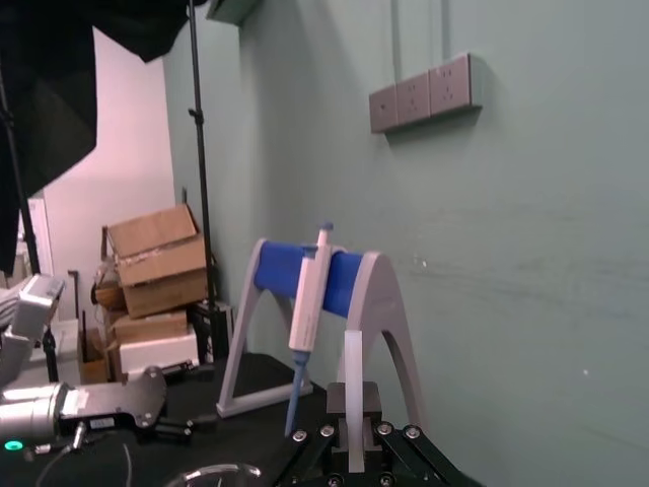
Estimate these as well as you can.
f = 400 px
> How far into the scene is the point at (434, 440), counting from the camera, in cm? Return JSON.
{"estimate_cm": 85.4}
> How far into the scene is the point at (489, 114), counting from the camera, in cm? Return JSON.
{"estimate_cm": 68.6}
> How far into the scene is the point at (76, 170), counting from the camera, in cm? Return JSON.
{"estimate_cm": 223.1}
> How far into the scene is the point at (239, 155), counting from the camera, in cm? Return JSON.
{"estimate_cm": 158.3}
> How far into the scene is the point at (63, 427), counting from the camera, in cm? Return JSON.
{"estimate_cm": 39.3}
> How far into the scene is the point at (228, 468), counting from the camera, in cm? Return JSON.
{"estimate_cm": 31.3}
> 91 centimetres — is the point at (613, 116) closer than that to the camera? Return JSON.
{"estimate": true}
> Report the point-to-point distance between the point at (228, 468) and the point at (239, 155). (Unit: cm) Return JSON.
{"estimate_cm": 140.9}
